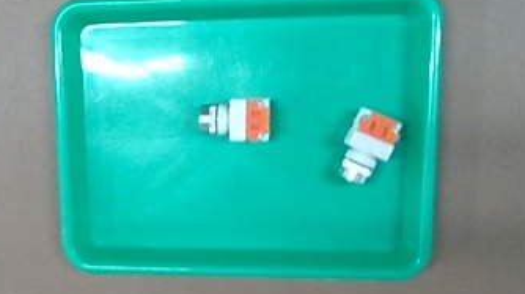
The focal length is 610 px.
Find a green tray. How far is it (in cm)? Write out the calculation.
Pixel: (161, 197)
Opposite edges: (57, 132), (436, 132)
Size in the image = 436 - 57 = 379 px
Actual size ≈ 33.5 cm
Distance from the camera = focal length × actual size / size in the image = 610 × 33.5 / 379 = 53.9 cm
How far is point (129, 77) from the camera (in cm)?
56.7
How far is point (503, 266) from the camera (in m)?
0.55
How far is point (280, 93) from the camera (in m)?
0.55
